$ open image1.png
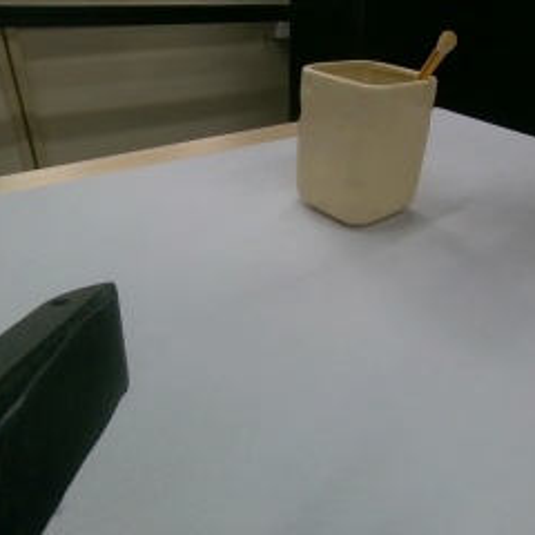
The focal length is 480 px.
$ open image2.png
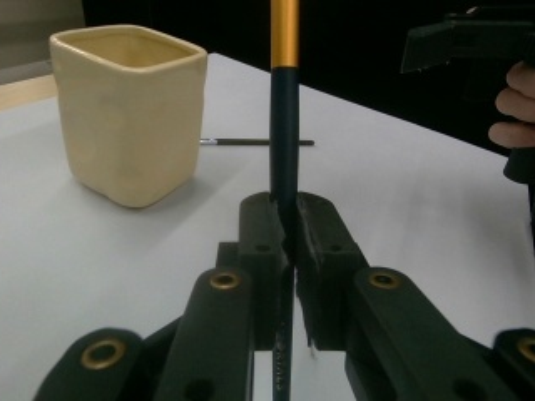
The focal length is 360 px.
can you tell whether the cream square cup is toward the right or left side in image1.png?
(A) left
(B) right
(B)
